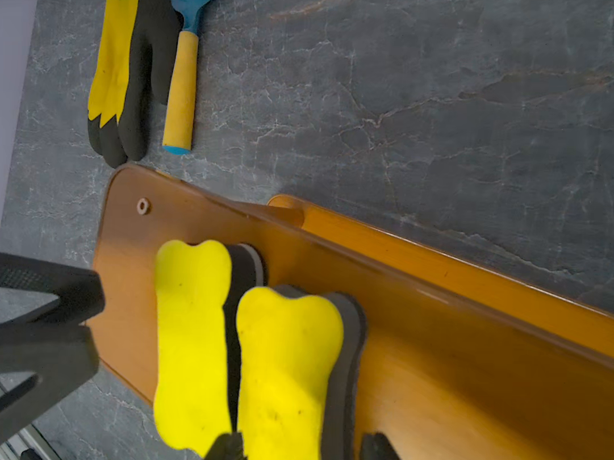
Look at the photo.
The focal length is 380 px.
Operator: Estimate the camera's range to the yellow-and-black glove. No need to be exact.
Robot: 0.36 meters.
Operator: What direction, left or right, puts the gripper in line with the yellow-and-black glove?
Robot: Left.
Operator: My hand camera: how far up or down to the yellow-and-black glove from my aim? No need to be exact.
Robot: Up: 0.07 meters.
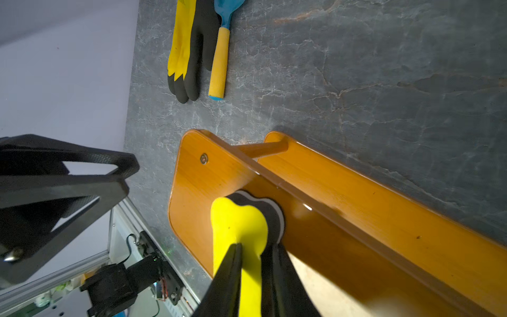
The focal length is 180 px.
Operator: Estimate the camera's range to the yellow handle located at (219, 70). No need to be exact.
Robot: 0.28 meters.
Operator: What direction, left or right, puts the gripper in line with the yellow handle located at (219, 70)?
Robot: Left.
Operator: My hand camera: how far up or down to the yellow handle located at (219, 70) from my aim? No need to be exact.
Robot: Up: 0.07 meters.
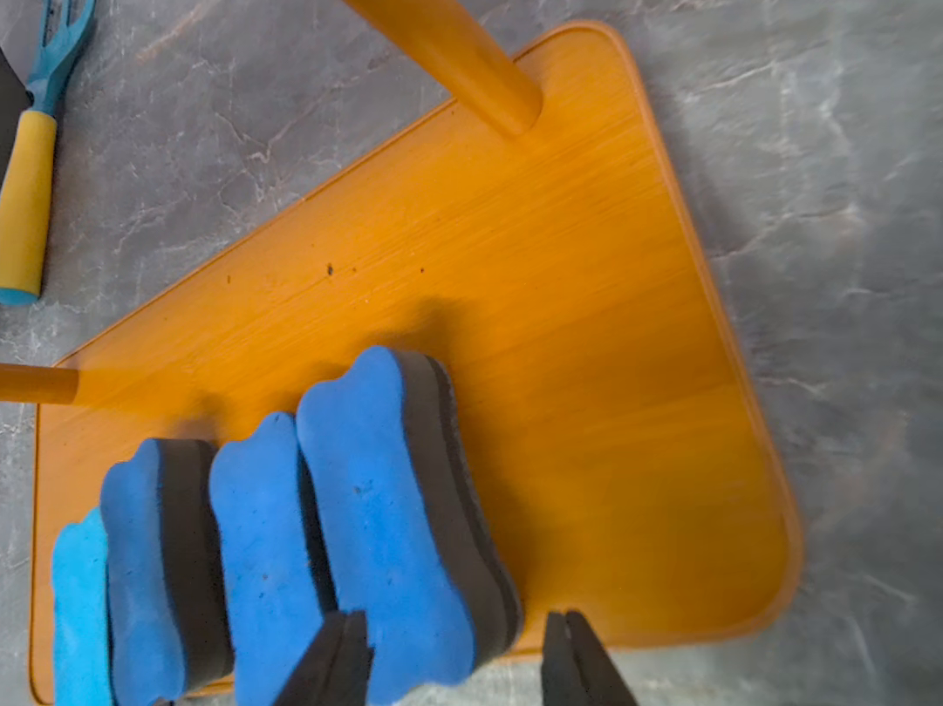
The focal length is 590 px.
Operator: Estimate the camera's range to the blue eraser located at (418, 568). No need to be exact.
Robot: 0.12 meters.
